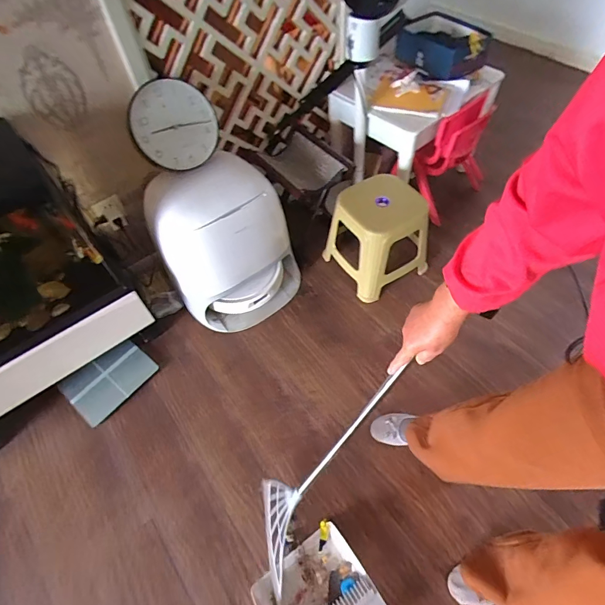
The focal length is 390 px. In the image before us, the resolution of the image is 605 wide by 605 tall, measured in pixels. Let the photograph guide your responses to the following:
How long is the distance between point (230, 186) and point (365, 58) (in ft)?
1.746

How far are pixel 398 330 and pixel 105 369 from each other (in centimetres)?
95.6

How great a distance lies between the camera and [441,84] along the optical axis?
4.154 feet

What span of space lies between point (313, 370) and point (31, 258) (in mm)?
840

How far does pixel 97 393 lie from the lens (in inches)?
47.36

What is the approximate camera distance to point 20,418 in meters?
1.179

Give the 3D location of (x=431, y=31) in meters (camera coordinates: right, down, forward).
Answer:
(0.448, -0.939, 1.337)

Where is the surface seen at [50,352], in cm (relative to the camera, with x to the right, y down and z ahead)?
(-69.9, 13.9, 106.7)

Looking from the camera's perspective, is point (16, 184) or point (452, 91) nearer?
point (16, 184)

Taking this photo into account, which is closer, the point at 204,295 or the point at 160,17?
the point at 160,17

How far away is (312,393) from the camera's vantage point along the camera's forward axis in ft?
3.878

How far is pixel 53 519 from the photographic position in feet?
3.401

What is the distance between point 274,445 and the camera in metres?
1.114

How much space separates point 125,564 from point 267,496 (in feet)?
1.251

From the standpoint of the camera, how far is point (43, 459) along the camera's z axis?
1175mm

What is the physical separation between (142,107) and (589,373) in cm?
112.8

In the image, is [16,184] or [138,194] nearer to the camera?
[16,184]

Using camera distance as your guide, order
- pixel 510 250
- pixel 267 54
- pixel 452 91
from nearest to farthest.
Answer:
1. pixel 510 250
2. pixel 267 54
3. pixel 452 91

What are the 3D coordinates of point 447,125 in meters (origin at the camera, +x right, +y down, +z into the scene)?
(0.457, -0.559, 1.214)

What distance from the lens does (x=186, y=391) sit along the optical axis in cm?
119.8

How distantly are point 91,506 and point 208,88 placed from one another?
1.228 metres

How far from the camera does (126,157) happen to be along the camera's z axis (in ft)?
3.873

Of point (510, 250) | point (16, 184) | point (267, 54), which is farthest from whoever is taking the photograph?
point (267, 54)
